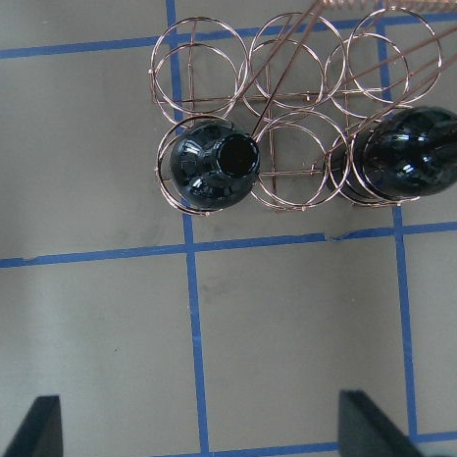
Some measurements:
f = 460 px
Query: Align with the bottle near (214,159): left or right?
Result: right
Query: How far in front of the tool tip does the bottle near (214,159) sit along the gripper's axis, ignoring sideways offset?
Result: 11.8 cm
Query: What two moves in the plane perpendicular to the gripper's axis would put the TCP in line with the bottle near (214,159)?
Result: right: 1.8 cm, up: 9.0 cm
